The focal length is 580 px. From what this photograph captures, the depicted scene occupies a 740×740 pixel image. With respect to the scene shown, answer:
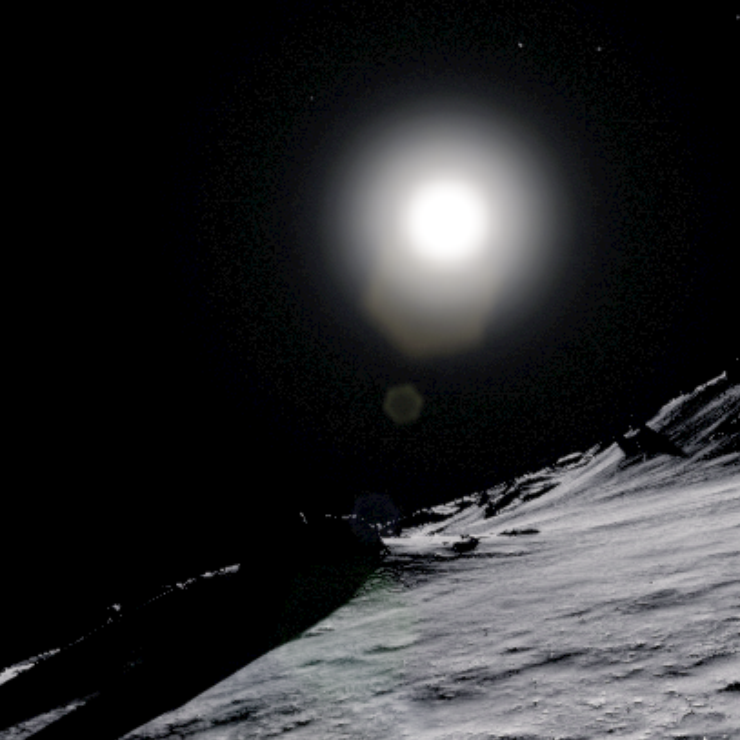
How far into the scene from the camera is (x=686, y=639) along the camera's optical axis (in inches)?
281

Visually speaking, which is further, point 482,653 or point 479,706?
point 482,653

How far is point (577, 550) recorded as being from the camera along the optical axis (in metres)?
19.0

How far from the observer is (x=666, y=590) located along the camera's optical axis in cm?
1008

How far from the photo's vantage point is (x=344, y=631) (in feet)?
48.6

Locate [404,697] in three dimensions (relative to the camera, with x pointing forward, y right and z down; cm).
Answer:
(799, 52, 492)

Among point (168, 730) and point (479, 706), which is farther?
point (168, 730)

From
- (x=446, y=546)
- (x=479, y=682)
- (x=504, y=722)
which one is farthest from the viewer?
(x=446, y=546)

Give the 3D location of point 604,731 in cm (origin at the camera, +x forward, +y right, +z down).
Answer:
(511, 229, 355)

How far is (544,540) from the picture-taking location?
79.0 ft

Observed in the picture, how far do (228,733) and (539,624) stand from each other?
5.80 metres

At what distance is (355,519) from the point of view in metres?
25.7

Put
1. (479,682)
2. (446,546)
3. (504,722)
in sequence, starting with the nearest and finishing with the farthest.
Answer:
(504,722) < (479,682) < (446,546)

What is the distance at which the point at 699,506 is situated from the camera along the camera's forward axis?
25.8 metres

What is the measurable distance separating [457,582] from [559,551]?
13.9 ft

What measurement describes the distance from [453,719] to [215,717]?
588 cm

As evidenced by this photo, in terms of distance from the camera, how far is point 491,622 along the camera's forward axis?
1137 centimetres

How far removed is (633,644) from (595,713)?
2321 millimetres

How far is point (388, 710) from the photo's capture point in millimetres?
7606

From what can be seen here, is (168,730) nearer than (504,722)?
No

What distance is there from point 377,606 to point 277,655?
4271 millimetres

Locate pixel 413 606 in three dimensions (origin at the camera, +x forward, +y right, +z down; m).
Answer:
(15.84, 1.27, 6.93)

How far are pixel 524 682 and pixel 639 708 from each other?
1.99 m
